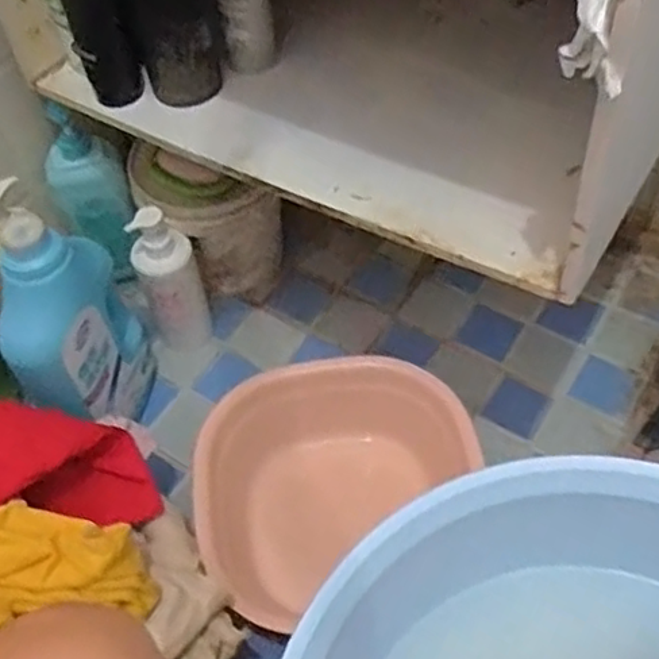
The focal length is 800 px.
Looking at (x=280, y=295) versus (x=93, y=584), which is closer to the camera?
(x=93, y=584)

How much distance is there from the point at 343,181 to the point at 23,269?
0.299 meters

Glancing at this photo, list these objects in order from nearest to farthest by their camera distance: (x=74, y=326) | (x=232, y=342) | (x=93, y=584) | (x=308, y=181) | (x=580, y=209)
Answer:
(x=580, y=209) → (x=93, y=584) → (x=308, y=181) → (x=74, y=326) → (x=232, y=342)

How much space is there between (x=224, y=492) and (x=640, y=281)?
0.601 metres

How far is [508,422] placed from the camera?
3.063 feet

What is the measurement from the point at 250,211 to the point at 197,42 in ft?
0.806

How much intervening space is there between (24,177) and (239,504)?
0.448 m

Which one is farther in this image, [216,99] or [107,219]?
[107,219]

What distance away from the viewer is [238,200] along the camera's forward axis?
2.969ft

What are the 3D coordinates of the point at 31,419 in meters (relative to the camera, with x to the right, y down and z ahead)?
(-0.259, 0.078, 0.699)

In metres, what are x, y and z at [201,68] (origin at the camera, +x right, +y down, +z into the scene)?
(-0.118, -0.241, 0.739)

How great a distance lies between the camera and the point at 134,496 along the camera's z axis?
71.9 centimetres

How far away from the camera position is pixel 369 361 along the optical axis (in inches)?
33.70

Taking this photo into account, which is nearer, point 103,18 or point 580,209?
point 580,209

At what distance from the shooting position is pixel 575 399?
0.930 m

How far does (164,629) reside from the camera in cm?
60.5

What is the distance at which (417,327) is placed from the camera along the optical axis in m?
1.016

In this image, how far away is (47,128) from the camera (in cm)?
91.0

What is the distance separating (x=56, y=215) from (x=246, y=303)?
0.840ft

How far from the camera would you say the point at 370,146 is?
2.416 ft

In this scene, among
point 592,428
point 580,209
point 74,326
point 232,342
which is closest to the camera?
point 580,209

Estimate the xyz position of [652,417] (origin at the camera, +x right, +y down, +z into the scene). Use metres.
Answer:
(0.355, 0.097, 0.880)

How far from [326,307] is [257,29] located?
375 millimetres
